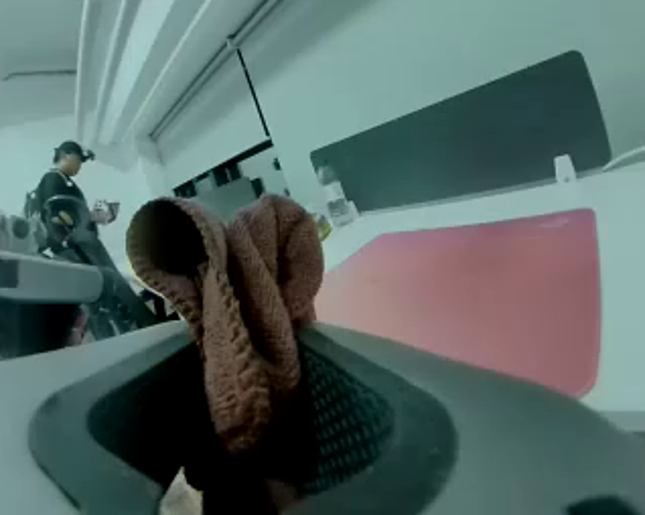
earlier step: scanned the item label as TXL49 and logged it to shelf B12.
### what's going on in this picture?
a gripper has a brown knitted cloth between its fingers near a white table with a pink mat, and a person in a cap stands in the background.

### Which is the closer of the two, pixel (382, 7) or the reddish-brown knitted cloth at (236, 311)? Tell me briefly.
The reddish-brown knitted cloth at (236, 311) sits closer.

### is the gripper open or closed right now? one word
closed

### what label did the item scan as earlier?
the item's label scanned as TXL49.

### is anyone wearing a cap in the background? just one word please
yes

